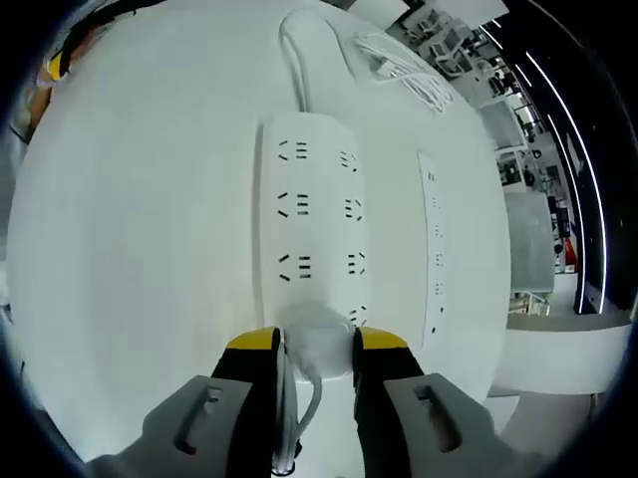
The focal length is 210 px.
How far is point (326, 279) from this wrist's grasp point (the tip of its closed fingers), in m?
0.036

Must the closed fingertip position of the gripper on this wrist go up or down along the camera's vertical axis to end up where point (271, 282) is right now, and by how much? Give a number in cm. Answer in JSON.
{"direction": "up", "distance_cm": 2.4}

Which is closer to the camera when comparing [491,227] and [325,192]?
[325,192]

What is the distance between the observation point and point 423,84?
0.920 feet

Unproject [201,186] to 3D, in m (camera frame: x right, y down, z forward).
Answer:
(-0.093, -0.041, 0.149)

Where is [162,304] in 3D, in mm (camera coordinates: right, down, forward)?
(-120, 52, 125)

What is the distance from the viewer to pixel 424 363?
0.242m

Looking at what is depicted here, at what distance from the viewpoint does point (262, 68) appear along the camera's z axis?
0.597 ft

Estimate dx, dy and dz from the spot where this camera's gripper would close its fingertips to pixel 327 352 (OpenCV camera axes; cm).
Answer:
(-0.6, 0.2, -3.4)

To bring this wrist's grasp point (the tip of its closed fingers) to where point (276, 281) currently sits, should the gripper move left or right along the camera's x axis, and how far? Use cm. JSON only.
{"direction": "left", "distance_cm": 4.0}

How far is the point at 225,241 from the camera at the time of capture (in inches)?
6.07

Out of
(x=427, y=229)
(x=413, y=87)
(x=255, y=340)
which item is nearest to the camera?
(x=255, y=340)

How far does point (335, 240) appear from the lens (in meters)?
0.159

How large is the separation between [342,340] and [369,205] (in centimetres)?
15.5

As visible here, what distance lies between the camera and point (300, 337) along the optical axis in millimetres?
96

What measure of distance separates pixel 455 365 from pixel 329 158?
1.391 feet

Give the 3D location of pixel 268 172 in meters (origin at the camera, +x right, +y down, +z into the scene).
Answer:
(-0.037, -0.050, 0.154)

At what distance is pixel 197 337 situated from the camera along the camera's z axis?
0.440 ft

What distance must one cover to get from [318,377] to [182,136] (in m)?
0.206

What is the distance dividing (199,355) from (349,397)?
0.164 meters

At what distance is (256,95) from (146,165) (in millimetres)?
130

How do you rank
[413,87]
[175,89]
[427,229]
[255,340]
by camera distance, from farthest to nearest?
1. [413,87]
2. [427,229]
3. [175,89]
4. [255,340]

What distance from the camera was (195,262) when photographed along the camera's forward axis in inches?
5.60

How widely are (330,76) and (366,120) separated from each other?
83 mm

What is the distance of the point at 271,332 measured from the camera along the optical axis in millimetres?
97

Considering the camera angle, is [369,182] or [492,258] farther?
[492,258]
